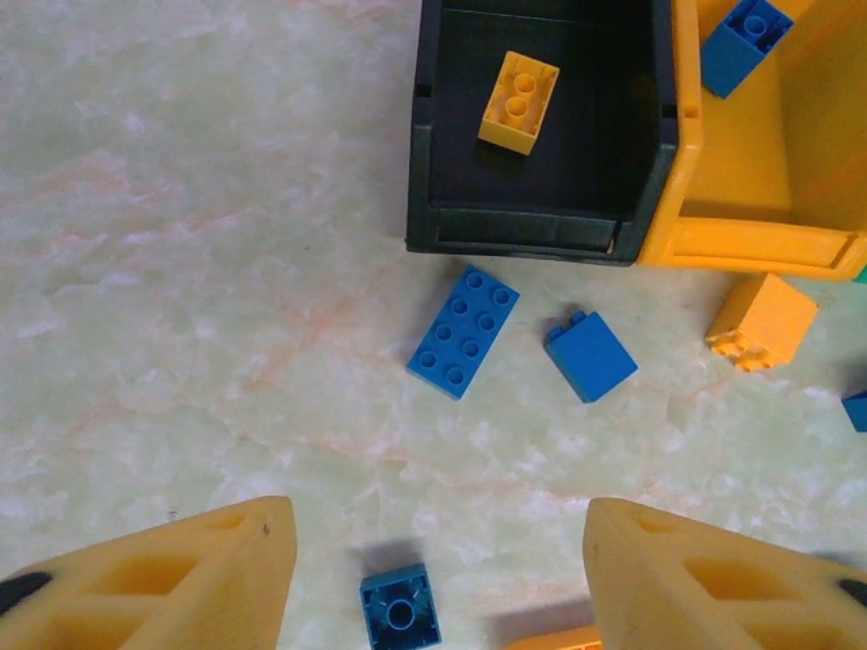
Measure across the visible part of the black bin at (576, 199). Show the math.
True size ≈ 11.9 cm
Edges: (412, 121), (677, 134)
Apparent size = √((677 − 412)² + (134 − 121)²) = 265 px
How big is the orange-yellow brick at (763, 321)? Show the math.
True size ≈ 5.1 cm
Edges: (737, 368), (786, 283)
Apparent size = √((786 − 737)² + (368 − 283)²) = 98 px
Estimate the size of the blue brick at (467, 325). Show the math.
True size ≈ 6.3 cm
Edges: (432, 383), (495, 280)
Apparent size = √((495 − 432)² + (383 − 280)²) = 121 px
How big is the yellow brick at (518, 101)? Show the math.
True size ≈ 5.2 cm
Edges: (502, 147), (534, 60)
Apparent size = √((534 − 502)² + (147 − 60)²) = 93 px
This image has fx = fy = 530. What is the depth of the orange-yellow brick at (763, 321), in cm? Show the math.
Depth = focal length × true size ÷ apparent size = 530 × 5.1 ÷ 98 = 27.6 cm
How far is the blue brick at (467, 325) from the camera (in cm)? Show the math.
Depth = focal length × true size ÷ apparent size = 530 × 6.3 ÷ 121 = 27.6 cm
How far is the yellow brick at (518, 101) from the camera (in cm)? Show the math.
Depth = focal length × true size ÷ apparent size = 530 × 5.2 ÷ 93 = 29.6 cm
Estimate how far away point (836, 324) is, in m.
0.310
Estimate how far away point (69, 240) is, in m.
0.290
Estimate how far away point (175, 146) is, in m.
0.305
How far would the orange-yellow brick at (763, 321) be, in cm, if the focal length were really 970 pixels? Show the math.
Depth = focal length × true size ÷ apparent size = 970 × 5.1 ÷ 98 = 50.5 cm
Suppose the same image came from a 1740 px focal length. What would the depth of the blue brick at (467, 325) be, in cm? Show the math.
Depth = focal length × true size ÷ apparent size = 1740 × 6.3 ÷ 121 = 90.6 cm
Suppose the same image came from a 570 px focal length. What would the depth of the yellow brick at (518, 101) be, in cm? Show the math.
Depth = focal length × true size ÷ apparent size = 570 × 5.2 ÷ 93 = 31.9 cm
